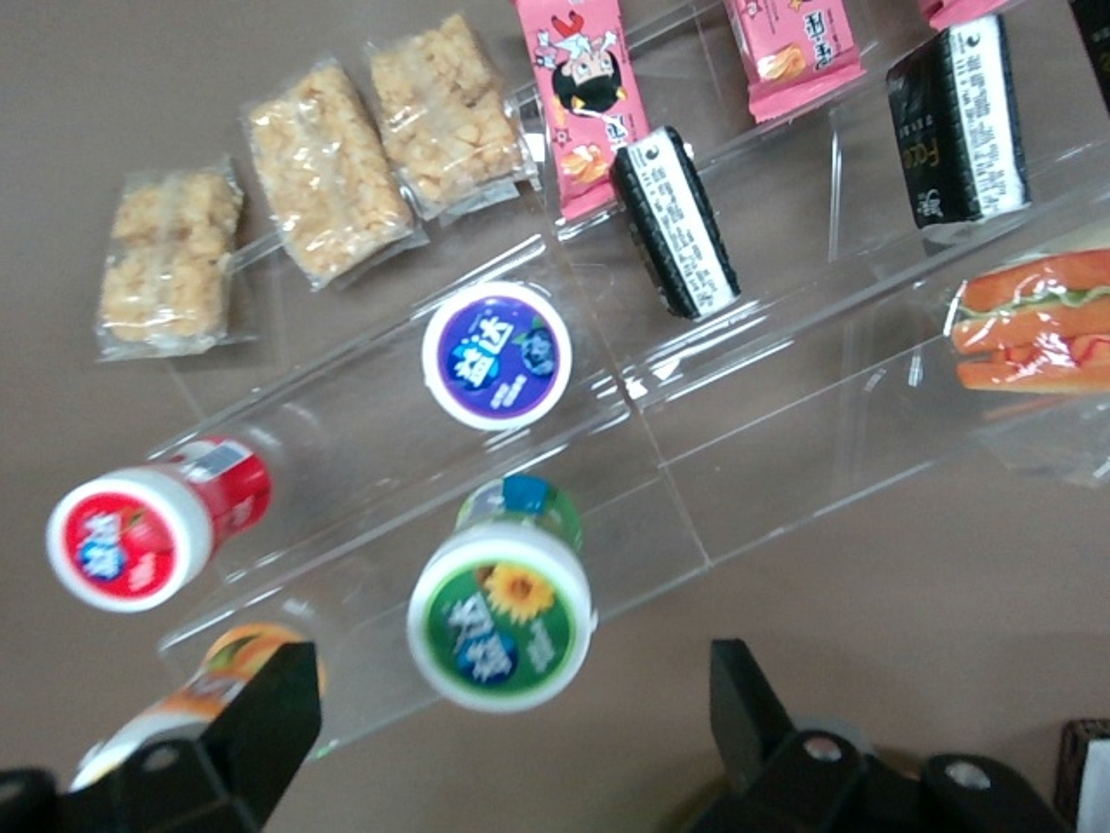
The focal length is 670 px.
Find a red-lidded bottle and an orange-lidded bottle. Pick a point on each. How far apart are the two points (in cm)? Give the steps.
Red-lidded bottle: pixel (150, 530), depth ≈ 25.8 cm
Orange-lidded bottle: pixel (191, 696), depth ≈ 23.1 cm
Difference in the image plane ≈ 6.2 cm
Depth difference = 25.8 - 23.1 = 2.7 cm
Straight-line distance = √(difference in the image plane² + depth difference²) = √(6.2² + 2.7²) = 6.8 cm
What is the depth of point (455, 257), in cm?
40.3
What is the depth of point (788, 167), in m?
0.39
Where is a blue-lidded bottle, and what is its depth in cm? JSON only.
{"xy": [498, 354], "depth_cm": 24.4}
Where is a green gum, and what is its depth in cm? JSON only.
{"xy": [500, 608], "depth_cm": 19.5}
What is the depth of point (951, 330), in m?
0.26
